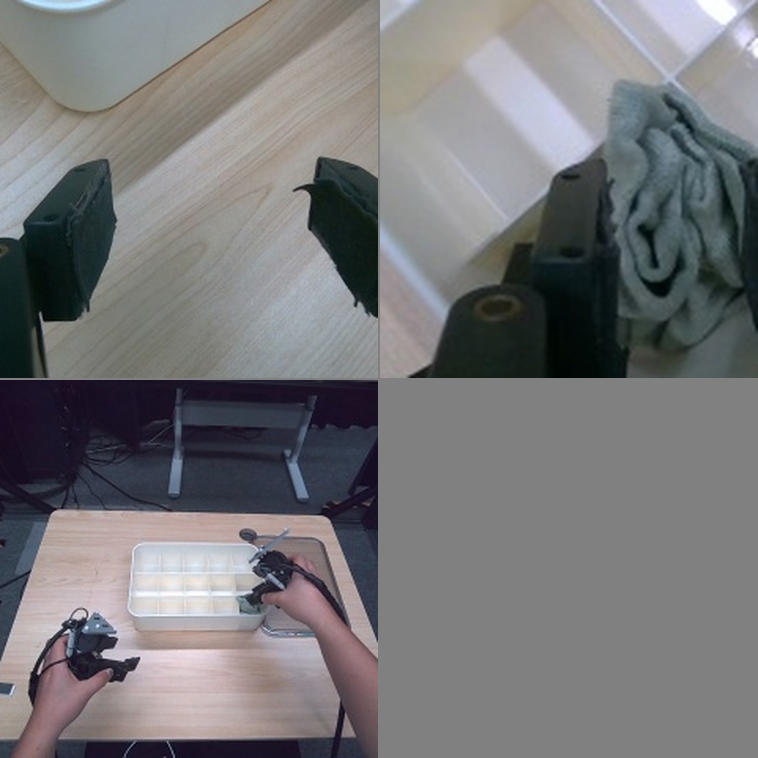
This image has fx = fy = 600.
Input: Less than 0.09 meters between the lens and pixel 677,31?
Output: No
Input: Less than 0.1 meters between the lens and pixel 644,29?
Output: No
Input: Less than 0.1 meters between the lens and pixel 581,77?
Output: No
Input: Less than 0.1 meters between the lens and pixel 638,58?
Output: No
Input: Less than 0.088 meters between the lens and pixel 542,91?
Output: No
